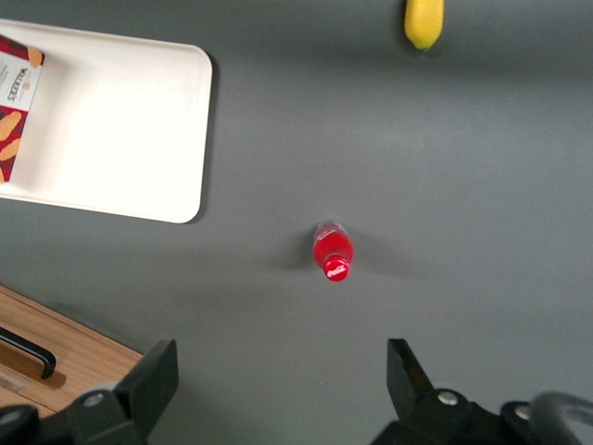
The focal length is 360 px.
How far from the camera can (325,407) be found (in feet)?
2.02

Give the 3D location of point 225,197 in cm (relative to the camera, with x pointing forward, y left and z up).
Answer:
(56.7, 11.9, 4.1)

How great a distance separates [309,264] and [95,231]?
0.35 metres

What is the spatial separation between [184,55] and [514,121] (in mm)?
509

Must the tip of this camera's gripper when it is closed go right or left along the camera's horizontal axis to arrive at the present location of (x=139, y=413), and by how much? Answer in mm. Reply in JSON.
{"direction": "left", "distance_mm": 41}

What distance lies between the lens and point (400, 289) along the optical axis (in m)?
0.58

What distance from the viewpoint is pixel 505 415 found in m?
0.09

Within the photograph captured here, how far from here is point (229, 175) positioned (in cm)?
56.2

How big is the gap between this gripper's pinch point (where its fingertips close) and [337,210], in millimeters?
422

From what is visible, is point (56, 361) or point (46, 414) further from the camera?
point (56, 361)

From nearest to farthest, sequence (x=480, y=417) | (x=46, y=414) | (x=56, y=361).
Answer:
1. (x=480, y=417)
2. (x=46, y=414)
3. (x=56, y=361)

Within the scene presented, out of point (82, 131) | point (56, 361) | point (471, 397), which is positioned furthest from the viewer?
point (471, 397)

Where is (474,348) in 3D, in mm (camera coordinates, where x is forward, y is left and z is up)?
(593, -291, -210)

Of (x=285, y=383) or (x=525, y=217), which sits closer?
(x=525, y=217)

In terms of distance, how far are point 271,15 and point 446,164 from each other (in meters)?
0.34

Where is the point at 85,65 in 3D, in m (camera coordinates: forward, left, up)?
(0.542, 0.330, 0.242)

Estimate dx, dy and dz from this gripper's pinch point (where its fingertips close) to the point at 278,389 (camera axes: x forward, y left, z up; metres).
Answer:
(0.459, 0.029, -0.235)

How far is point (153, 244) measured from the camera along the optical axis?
58.2cm

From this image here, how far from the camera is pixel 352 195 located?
56.1cm

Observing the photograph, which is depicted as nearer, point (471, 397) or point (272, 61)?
point (272, 61)

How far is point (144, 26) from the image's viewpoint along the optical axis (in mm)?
532

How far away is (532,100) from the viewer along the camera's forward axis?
0.53 metres

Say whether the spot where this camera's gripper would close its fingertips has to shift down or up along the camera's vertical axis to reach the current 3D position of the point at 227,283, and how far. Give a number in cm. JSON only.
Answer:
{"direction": "down", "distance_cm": 4.6}

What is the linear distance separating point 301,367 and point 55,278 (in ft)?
1.45

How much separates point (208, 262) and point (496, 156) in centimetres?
48.4

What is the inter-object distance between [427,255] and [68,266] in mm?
594

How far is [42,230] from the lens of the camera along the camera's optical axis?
1.917 feet
